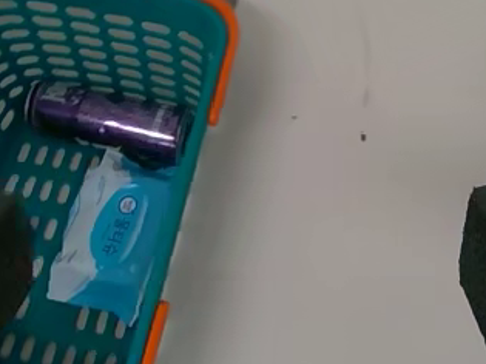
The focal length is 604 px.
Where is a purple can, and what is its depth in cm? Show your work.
Location: (107, 120)
Endpoints: (102, 146), (113, 93)
Span in pixels = √((113 − 102)² + (146 − 93)²) = 54 px
Actual span ≈ 5.5 cm
Depth = focal length × actual span ÷ span in pixels = 604 × 5.5 ÷ 54 = 61.5 cm
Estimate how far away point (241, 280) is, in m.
0.432
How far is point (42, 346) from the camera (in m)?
0.529
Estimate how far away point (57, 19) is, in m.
0.531
